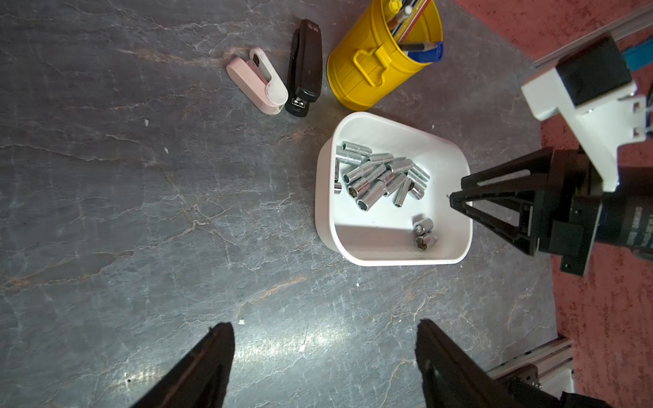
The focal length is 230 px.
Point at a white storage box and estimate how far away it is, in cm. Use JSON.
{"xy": [372, 237], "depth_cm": 33.3}
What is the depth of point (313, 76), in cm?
26.4
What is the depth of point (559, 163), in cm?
20.0
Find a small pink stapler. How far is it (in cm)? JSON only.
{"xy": [255, 75], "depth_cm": 25.3}
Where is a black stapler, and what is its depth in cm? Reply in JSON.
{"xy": [304, 67], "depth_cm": 26.0}
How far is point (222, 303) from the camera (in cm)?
23.9
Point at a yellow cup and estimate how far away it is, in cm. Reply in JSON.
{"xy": [368, 65], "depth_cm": 26.5}
